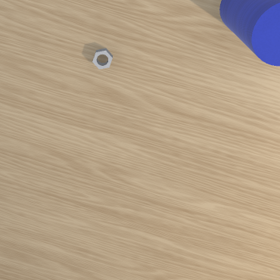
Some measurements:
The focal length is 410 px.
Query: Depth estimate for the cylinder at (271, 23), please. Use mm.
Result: 213 millimeters.
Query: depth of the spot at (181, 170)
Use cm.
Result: 34 centimeters.
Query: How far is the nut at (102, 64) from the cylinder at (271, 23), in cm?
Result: 12 centimeters.
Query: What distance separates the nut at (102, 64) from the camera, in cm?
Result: 30 centimeters.
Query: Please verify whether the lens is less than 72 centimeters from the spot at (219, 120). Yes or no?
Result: Yes.
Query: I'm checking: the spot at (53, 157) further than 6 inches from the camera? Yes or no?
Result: Yes.
